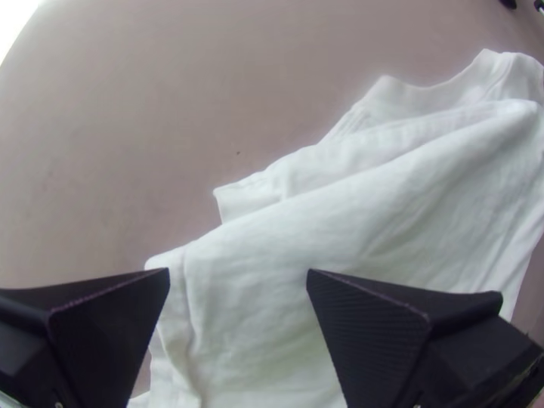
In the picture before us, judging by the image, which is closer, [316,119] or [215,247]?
[215,247]

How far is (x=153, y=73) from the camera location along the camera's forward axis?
0.14 meters

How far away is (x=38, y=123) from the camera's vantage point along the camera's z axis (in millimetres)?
127

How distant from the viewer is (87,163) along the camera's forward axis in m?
0.14

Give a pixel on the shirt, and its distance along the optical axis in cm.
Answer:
[361,219], 12.1 cm

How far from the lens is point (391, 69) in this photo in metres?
0.15

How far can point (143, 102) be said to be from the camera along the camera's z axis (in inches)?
5.41

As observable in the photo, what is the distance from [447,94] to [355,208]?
5.02 inches

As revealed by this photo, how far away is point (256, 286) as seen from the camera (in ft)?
0.38

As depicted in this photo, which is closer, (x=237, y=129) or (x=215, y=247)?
(x=215, y=247)

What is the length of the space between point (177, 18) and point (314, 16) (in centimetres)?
9.3

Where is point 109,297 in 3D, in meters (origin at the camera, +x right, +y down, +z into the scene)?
(-0.045, 0.027, 0.060)

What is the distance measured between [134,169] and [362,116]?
139 mm

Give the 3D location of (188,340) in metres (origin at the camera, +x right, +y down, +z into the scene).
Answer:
(-0.043, 0.073, 0.120)

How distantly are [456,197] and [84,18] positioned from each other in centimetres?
29.4

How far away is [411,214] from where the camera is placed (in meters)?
0.12

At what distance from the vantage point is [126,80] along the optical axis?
0.440ft
